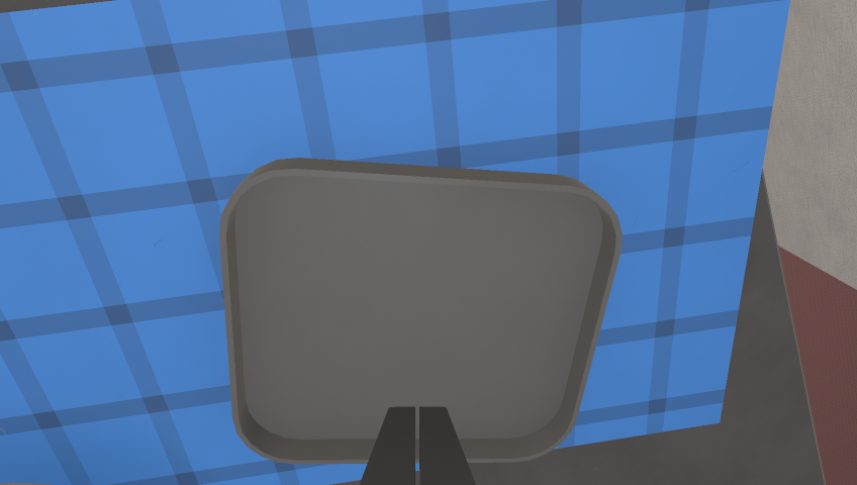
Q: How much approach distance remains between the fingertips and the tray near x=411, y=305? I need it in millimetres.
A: 118
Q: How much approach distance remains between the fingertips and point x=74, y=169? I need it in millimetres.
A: 102
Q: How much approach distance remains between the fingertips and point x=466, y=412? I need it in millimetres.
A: 129
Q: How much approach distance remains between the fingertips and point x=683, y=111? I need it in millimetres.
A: 120
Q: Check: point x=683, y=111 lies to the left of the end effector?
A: no
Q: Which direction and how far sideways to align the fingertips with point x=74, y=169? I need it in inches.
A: 5.5 left
